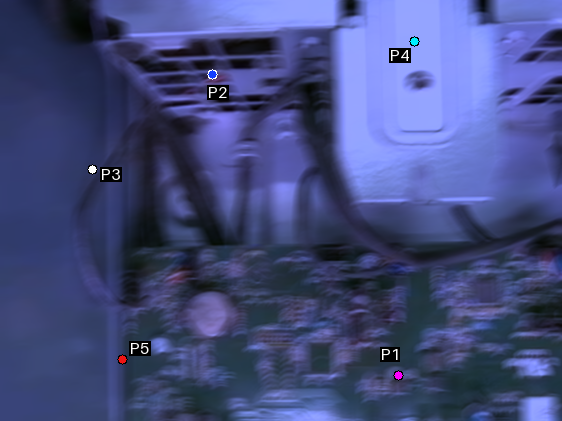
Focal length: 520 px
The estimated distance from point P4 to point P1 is 0.142 m.
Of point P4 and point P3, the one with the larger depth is point P3.
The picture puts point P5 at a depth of 0.234 m.
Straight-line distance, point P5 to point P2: 0.133 m.
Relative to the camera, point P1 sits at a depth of 0.225 m.
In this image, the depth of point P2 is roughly 0.200 m.
